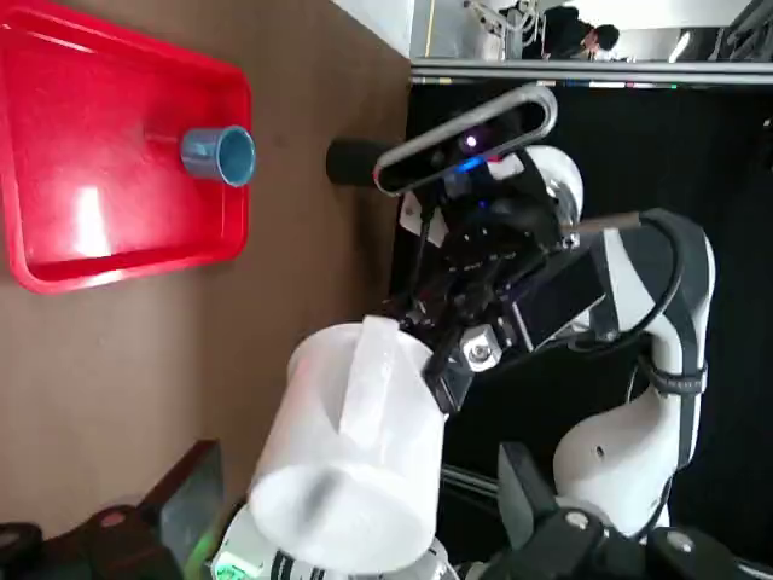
Input: The white cup at (347,480) — depth? A rough figure will do.
Output: About 21 cm.
Input: alignment move for the white cup at (347,480)? A rough figure will do.
Output: I'd say 1 cm to the left and 4 cm down.
